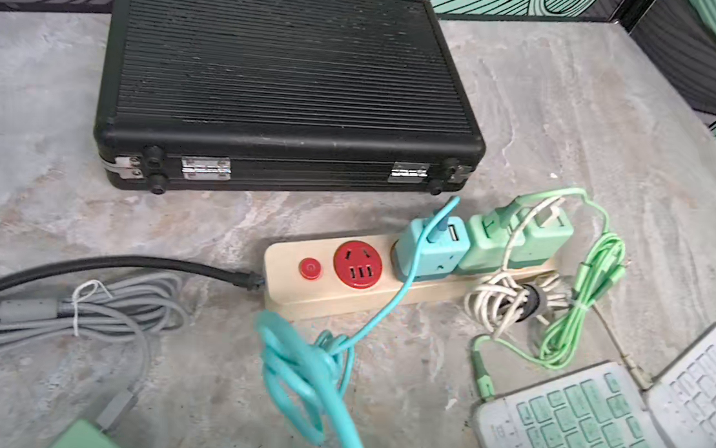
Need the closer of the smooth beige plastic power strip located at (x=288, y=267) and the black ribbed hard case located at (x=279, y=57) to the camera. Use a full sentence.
Weighing the smooth beige plastic power strip located at (x=288, y=267) against the black ribbed hard case located at (x=279, y=57) for camera distance, the nearer is the smooth beige plastic power strip.

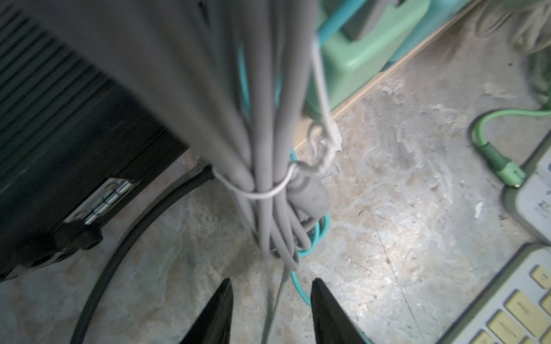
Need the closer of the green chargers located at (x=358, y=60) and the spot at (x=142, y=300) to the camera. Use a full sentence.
Weighing the green chargers located at (x=358, y=60) against the spot at (x=142, y=300) for camera distance, the nearer is the green chargers located at (x=358, y=60).

